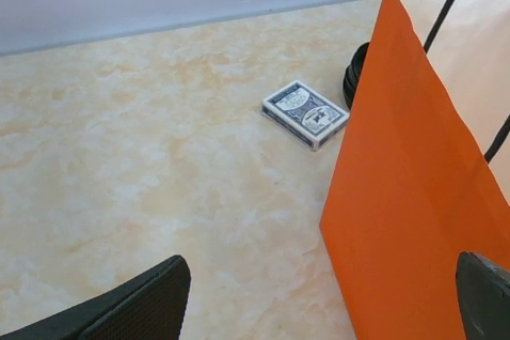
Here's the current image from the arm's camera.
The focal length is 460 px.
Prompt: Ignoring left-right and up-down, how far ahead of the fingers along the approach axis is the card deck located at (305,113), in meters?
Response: about 0.362 meters

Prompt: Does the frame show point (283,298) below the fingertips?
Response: yes

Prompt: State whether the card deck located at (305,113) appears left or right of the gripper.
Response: left

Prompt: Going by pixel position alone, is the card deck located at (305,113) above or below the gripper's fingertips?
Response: above

